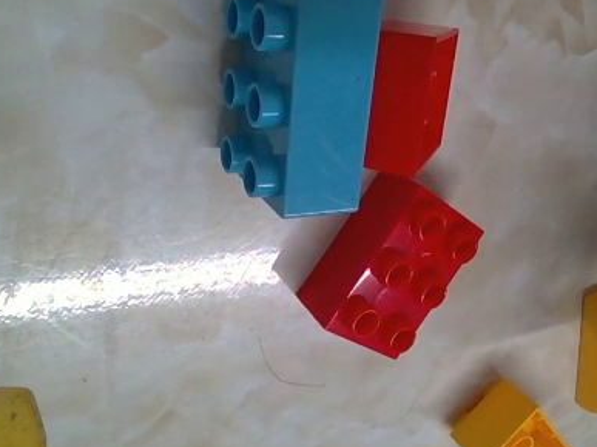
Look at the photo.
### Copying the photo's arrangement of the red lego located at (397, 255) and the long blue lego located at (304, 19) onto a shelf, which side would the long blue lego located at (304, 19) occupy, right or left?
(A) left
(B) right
A

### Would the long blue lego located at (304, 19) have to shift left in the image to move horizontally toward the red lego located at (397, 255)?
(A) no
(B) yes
A

